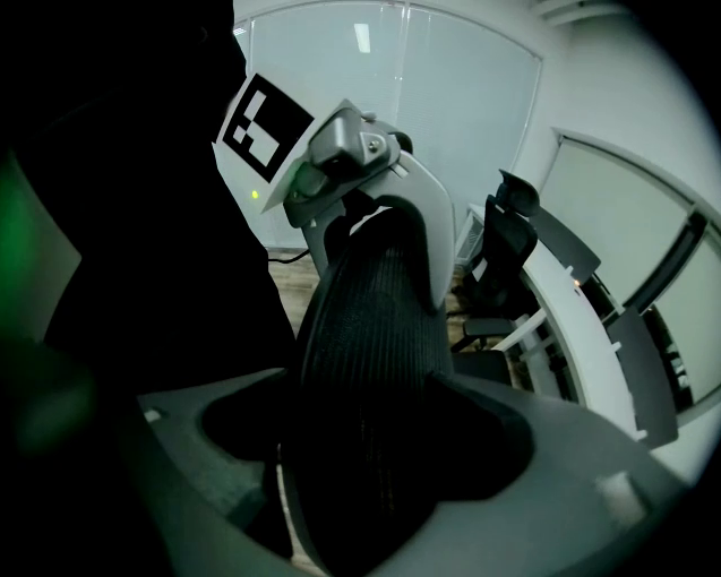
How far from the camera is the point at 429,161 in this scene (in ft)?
3.88

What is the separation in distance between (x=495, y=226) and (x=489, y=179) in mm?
858

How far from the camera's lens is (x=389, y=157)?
3.09 inches

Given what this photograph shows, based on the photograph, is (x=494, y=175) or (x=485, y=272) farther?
(x=494, y=175)

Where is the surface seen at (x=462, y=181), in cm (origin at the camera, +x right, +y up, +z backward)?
(92.6, 97.4, -126.4)

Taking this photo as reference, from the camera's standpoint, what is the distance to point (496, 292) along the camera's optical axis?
0.95m

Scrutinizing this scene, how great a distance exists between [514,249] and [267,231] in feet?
6.89

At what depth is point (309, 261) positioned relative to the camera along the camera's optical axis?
5.695 feet

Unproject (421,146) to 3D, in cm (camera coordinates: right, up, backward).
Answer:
(49.5, 115.4, -110.1)

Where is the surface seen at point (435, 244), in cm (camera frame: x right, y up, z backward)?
(4.8, 2.8, -10.4)

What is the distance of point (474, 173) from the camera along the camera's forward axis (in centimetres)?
118.5

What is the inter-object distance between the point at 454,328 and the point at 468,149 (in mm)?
1546

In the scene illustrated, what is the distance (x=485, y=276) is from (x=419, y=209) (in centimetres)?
118.7

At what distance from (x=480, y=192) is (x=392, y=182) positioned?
1.87 metres

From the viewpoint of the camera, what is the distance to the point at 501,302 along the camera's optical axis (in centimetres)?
95.5

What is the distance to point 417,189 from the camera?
8.9 centimetres

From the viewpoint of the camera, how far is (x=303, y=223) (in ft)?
0.41

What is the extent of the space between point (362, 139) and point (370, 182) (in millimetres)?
26

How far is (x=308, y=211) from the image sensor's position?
0.383ft
